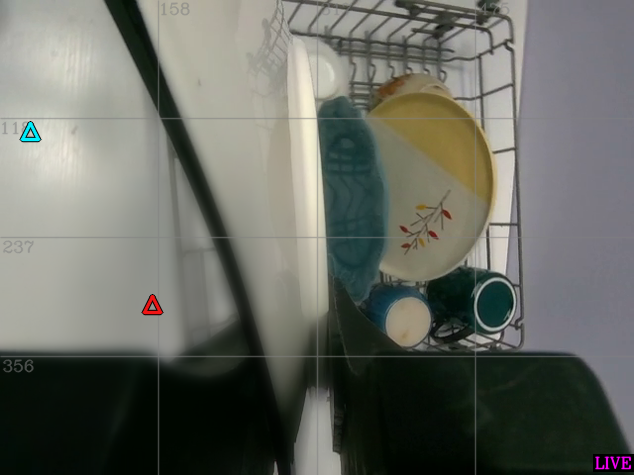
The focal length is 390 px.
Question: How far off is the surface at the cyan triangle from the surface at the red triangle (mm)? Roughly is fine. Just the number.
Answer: 216

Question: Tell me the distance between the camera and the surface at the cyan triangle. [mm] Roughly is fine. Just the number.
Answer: 393

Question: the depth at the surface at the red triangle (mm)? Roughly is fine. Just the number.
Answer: 438

